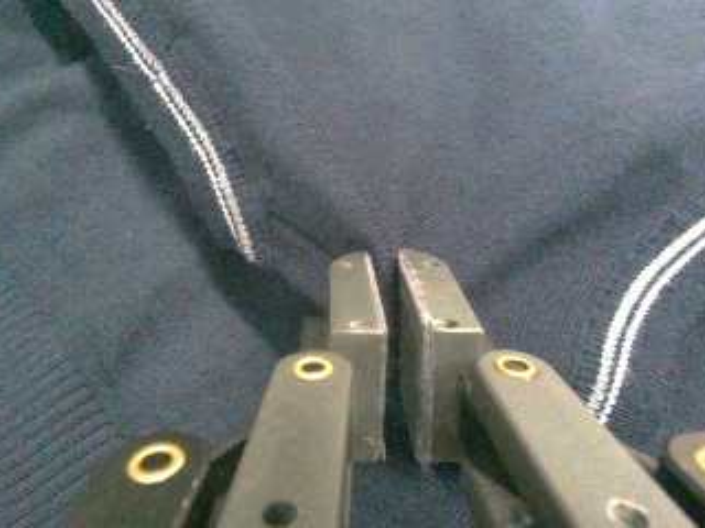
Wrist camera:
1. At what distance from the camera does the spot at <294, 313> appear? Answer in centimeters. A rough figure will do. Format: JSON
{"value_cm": 15}
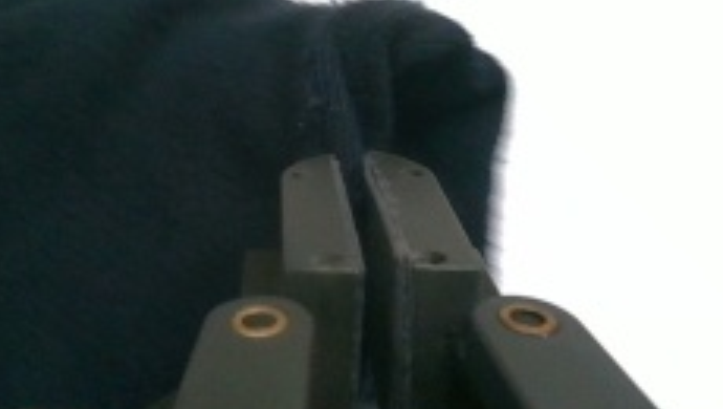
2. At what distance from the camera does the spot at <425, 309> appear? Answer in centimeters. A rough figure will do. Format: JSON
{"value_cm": 8}
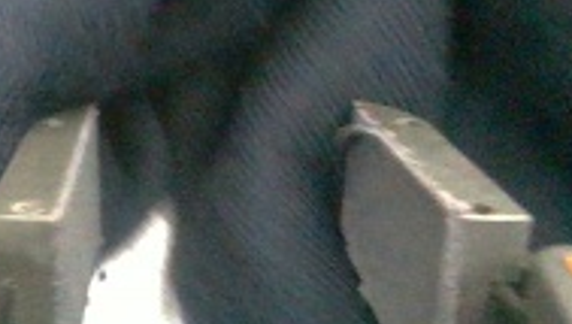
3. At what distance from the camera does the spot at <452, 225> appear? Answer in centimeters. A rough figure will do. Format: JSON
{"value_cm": 8}
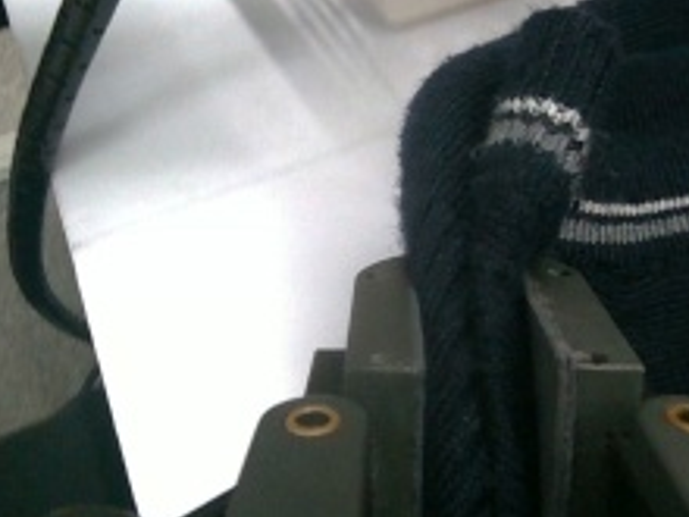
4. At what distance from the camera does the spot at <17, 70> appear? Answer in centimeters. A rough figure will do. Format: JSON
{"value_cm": 127}
